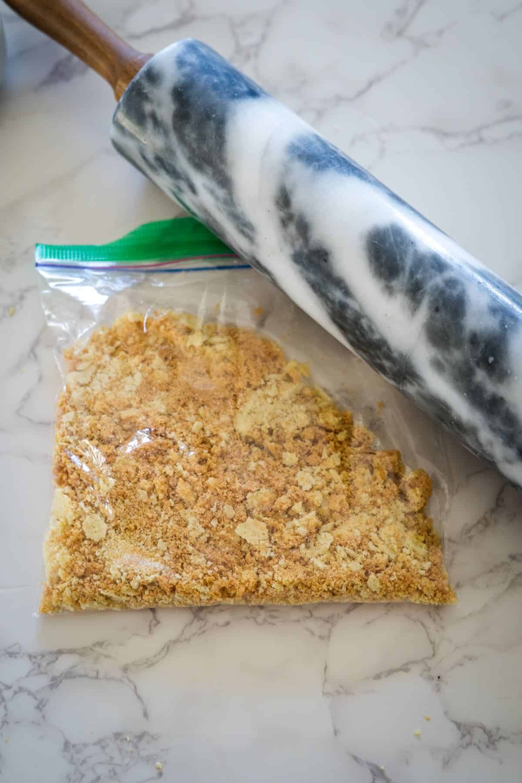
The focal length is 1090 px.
For the ziploc bag at 224,440, the width is 14.8 centimeters.
By my estimate, the green zipper seal is 47.6 centimeters from the camera.
Looking through the camera, the ziploc bag at 224,440 is about 43.9 centimeters away.
